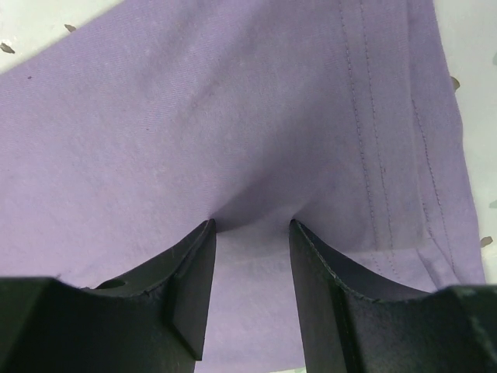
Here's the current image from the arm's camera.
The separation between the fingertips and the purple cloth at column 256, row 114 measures 5cm.
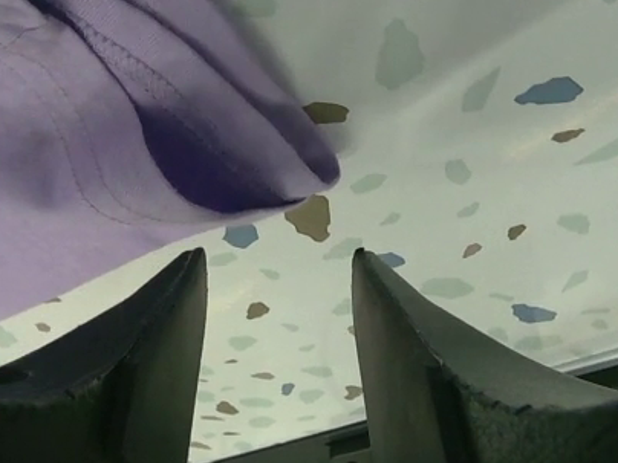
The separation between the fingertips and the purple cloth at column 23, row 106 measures 8cm.
